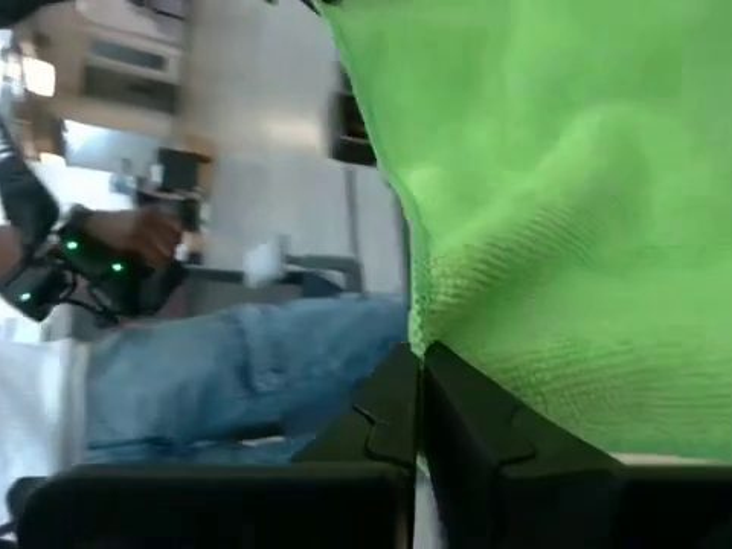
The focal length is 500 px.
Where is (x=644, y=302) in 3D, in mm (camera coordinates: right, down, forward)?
(72, 7, 127)

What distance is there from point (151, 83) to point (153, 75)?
0.299 ft

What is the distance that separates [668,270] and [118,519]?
13.4cm

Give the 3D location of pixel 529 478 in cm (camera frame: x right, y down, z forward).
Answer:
(1.7, 2.1, 5.1)

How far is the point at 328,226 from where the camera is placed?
8.680ft

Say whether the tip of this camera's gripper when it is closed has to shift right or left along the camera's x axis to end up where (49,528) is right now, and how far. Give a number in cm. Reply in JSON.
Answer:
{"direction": "left", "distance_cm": 3.4}

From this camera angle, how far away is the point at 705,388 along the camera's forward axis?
4.54 inches

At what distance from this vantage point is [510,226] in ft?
0.411

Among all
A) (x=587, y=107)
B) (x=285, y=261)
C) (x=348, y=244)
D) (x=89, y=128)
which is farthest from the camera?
(x=89, y=128)

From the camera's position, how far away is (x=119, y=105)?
19.317 ft

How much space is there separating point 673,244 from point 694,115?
0.112 feet

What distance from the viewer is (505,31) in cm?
15.9

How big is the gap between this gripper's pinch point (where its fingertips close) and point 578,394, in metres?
0.045

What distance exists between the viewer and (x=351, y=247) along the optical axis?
2369 millimetres

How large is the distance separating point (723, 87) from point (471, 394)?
0.108 meters

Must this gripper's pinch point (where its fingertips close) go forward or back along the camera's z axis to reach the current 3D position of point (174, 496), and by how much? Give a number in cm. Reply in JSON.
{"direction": "back", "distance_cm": 7.4}

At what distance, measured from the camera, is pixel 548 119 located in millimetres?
147

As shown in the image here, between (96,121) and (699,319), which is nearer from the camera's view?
(699,319)

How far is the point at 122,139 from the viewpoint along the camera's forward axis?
5.926 m

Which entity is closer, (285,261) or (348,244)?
(285,261)

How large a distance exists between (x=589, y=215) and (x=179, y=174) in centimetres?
616.5

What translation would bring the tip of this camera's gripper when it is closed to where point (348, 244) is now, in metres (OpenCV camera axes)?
(-0.095, -0.162, 2.282)

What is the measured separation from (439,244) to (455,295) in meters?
0.014

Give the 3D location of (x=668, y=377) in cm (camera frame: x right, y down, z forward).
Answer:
(7.3, 2.5, 11.8)

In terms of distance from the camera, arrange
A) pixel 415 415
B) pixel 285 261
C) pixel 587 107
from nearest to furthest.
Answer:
pixel 415 415, pixel 587 107, pixel 285 261

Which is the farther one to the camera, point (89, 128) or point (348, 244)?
point (89, 128)

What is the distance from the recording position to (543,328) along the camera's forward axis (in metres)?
0.125
